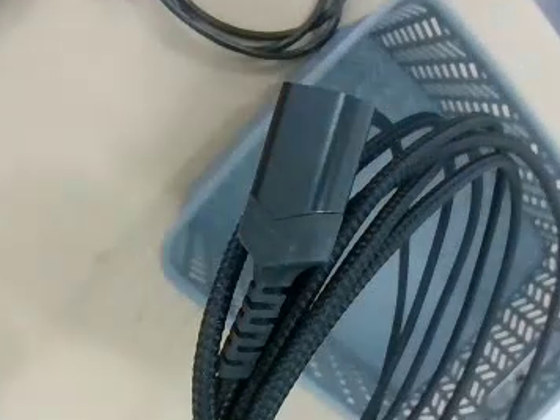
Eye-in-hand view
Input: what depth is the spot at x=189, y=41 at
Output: 40.7 cm
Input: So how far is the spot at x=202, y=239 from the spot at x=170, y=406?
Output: 16.2 cm
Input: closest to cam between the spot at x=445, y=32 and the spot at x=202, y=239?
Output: the spot at x=445, y=32
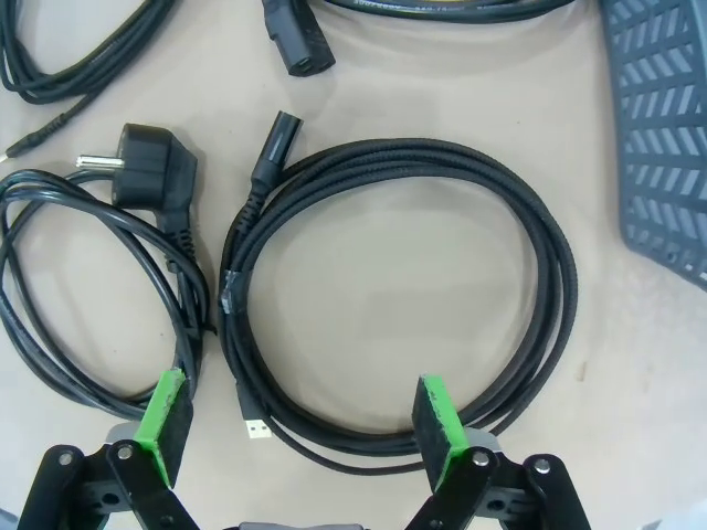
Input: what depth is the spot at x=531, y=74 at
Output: 15.8 cm
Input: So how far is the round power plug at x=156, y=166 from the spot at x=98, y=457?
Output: 11.1 cm
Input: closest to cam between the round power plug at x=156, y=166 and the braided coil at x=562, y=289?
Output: the round power plug
